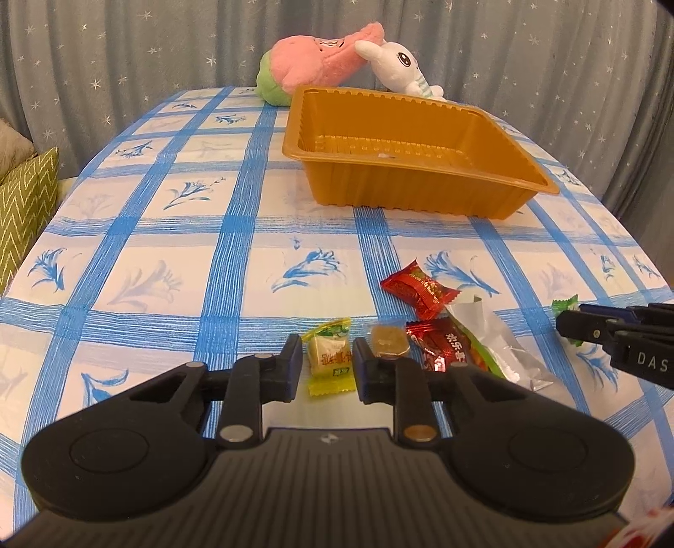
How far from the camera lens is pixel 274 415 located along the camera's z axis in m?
0.150

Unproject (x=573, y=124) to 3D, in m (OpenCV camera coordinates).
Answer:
(0.885, -0.513, 0.790)

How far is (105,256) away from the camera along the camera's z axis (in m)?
0.217

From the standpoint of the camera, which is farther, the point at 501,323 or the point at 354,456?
the point at 501,323

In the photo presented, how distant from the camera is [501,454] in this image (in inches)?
1.88

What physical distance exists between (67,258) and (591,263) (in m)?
0.540

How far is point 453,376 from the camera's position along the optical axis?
0.086 meters

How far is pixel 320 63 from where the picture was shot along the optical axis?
17.09 inches

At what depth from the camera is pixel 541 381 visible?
5.41 inches

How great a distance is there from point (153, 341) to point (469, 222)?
29.4 centimetres

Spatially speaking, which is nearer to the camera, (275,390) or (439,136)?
(275,390)

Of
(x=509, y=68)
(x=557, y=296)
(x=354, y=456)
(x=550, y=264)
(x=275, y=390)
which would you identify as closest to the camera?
(x=354, y=456)

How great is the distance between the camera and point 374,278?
0.228m

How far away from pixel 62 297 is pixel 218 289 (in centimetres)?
13.6

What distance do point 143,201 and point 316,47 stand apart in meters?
0.388

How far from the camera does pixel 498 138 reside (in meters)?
0.336

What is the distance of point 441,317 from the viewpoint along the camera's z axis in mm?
194

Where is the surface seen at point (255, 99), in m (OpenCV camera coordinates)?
(-0.142, -0.323, 0.534)

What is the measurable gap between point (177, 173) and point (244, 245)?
15.5 cm

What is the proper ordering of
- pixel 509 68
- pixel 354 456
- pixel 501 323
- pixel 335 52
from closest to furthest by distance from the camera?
pixel 354 456
pixel 501 323
pixel 335 52
pixel 509 68

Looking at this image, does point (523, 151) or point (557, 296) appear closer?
point (557, 296)

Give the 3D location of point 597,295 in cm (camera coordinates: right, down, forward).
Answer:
(27.5, 3.0, 23.2)

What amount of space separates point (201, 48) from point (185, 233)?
0.621 metres
